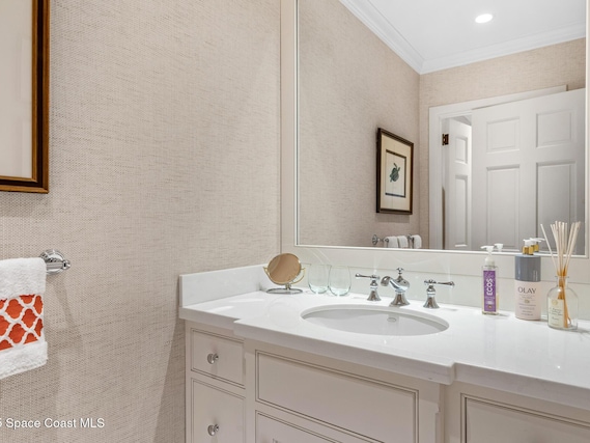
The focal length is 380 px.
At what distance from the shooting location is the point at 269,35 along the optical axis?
1.65 meters

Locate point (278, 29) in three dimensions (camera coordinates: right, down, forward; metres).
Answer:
(-0.08, -0.87, 1.71)

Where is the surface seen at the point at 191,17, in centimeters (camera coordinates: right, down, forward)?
(-36, -71, 131)

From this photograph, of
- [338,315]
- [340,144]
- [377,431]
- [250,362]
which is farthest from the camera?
[340,144]

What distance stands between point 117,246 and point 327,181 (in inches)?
34.6

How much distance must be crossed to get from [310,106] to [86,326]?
1.21 metres

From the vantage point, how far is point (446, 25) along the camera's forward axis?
4.33 feet

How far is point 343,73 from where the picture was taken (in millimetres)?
1583

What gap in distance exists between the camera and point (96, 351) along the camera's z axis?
3.41ft

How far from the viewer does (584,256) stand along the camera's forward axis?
108 cm

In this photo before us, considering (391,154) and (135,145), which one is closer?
(135,145)

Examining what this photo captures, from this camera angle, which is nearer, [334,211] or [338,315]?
[338,315]

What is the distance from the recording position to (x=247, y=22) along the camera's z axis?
5.03 feet

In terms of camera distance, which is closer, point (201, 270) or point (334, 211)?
point (201, 270)

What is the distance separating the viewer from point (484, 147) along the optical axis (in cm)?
124

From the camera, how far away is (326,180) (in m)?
1.63

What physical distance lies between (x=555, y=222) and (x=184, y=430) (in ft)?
4.43

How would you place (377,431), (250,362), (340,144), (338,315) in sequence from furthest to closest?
(340,144) → (338,315) → (250,362) → (377,431)

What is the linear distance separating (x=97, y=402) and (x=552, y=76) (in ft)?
5.35

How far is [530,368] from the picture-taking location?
715 mm

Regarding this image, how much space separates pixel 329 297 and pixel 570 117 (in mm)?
961

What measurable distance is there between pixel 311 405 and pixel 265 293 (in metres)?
0.63

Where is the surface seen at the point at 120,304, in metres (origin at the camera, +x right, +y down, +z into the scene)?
(-0.51, 0.24, 1.09)
